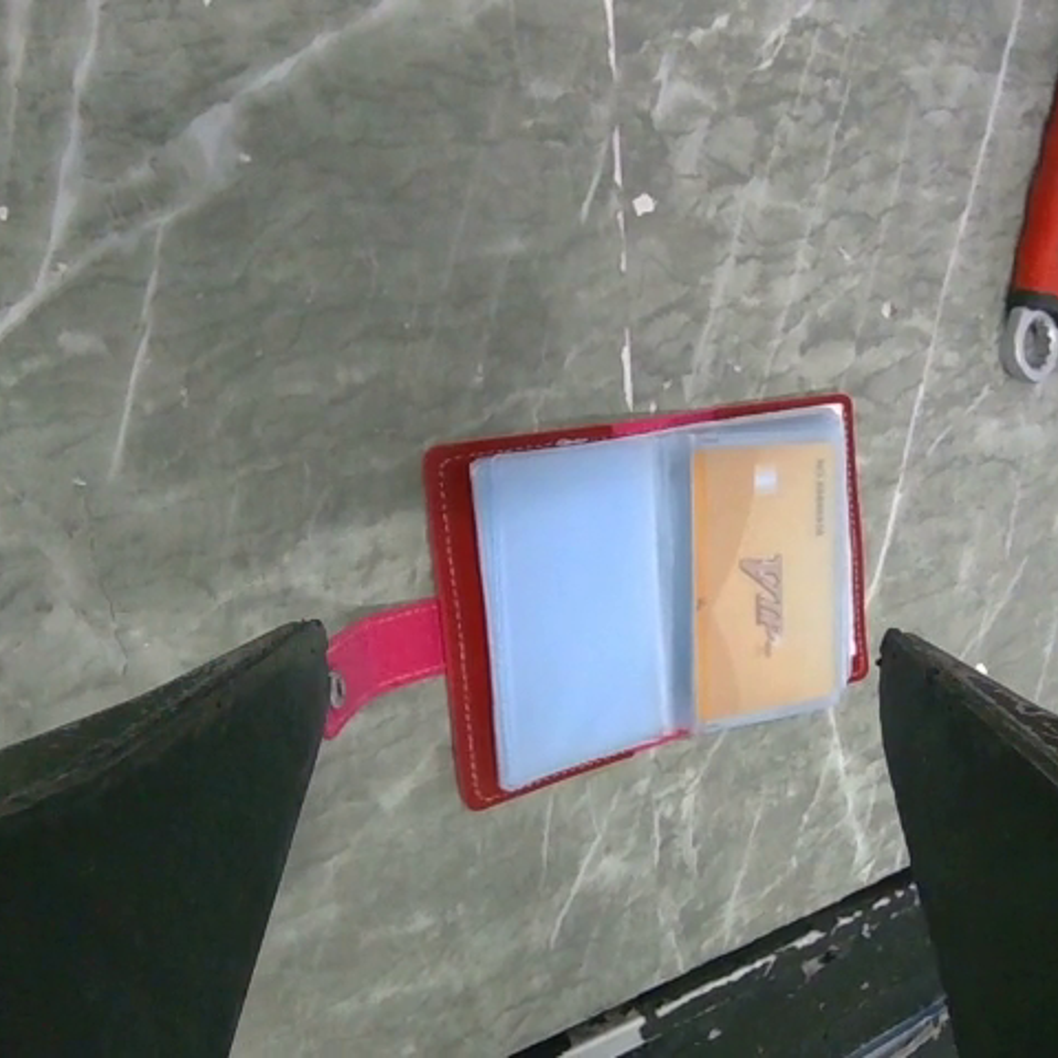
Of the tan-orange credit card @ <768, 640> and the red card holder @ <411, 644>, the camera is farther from the tan-orange credit card.
